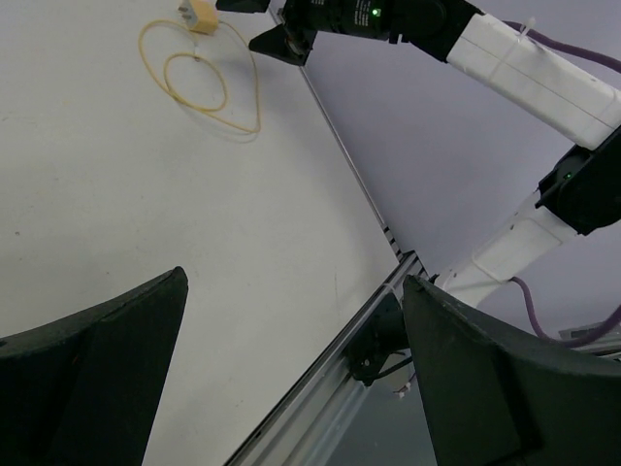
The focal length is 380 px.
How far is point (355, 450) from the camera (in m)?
0.513
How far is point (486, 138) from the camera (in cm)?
72.4
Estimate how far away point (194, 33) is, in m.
0.580
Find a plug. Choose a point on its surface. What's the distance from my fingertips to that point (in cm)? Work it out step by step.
Where the fingertips would meet: pixel (293, 280), depth ≈ 14.9 cm
Plug: pixel (199, 14), depth ≈ 56.4 cm
Ahead = object depth - fingertip depth = 56.4 - 14.9 = 41.5 cm
Right of the fingertips ≈ -15.9 cm
Down from the fingertips ≈ -35.0 cm
Straight-line distance = √(ahead² + right² + down²) = √(41.5² + (-15.9)² + (-35.0)²) = 56.6 cm
